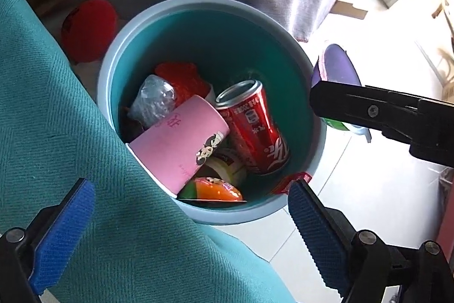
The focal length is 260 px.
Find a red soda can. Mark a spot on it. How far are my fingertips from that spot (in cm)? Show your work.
Where the fingertips would meet: at (189, 181), depth ≈ 13.1 cm
Red soda can: at (253, 130), depth ≈ 25.5 cm
Forward = object depth - fingertip depth = 25.5 - 13.1 = 12.4 cm
Right of the fingertips ≈ 6.3 cm
Down from the fingertips ≈ -1.7 cm
Straight-line distance = √(forward² + right² + down²) = √(12.4² + 6.3² + (-1.7)²) = 14.0 cm
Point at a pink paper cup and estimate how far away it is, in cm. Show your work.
Position in the image: (180, 147)
Edge pixels: (163, 118), (201, 165)
Size in pixels = √((201 - 163)² + (165 - 118)²) = 60 px
Real size ≈ 5.6 cm
Depth = focal length · real size / size in pixels = 260 · 5.6 / 60 = 24.3 cm
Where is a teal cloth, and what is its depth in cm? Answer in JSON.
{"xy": [5, 91], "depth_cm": 14.6}
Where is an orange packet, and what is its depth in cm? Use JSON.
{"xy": [213, 192], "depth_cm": 24.1}
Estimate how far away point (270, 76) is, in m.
0.324
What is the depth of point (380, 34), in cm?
107.0
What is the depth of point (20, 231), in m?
0.069
